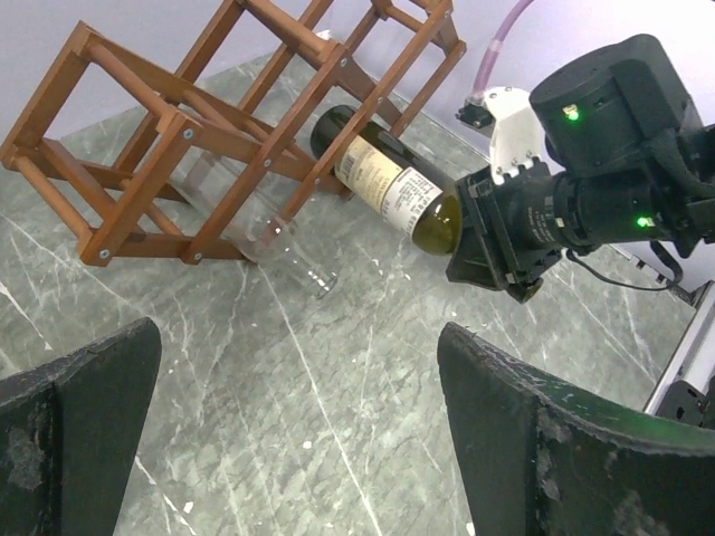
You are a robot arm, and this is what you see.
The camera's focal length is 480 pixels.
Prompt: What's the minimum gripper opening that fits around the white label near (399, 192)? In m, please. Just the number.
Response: 0.047

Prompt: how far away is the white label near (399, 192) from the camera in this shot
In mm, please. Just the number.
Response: 468

